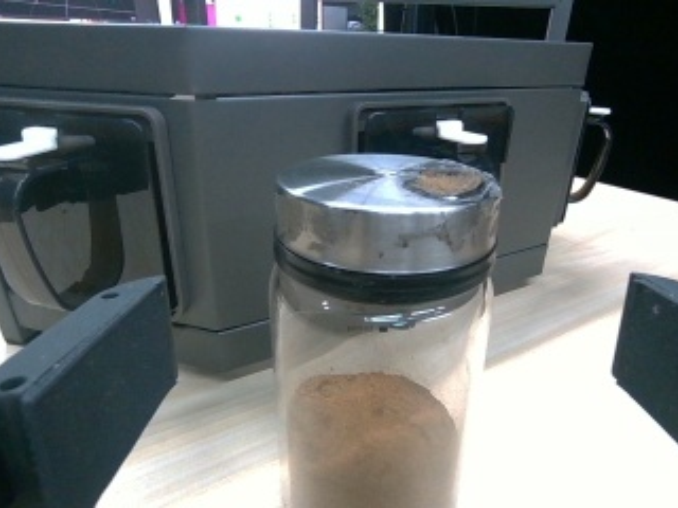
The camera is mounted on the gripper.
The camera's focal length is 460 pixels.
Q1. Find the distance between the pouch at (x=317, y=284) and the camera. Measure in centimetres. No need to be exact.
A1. No pouch in view, so I can't say.

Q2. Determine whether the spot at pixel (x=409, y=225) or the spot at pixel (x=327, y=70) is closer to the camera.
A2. the spot at pixel (x=409, y=225)

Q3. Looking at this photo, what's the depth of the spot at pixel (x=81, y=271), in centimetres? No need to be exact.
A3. 18 centimeters

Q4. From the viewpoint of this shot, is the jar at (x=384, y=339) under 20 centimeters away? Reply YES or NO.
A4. YES

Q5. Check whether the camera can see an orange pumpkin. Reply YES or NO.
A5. NO

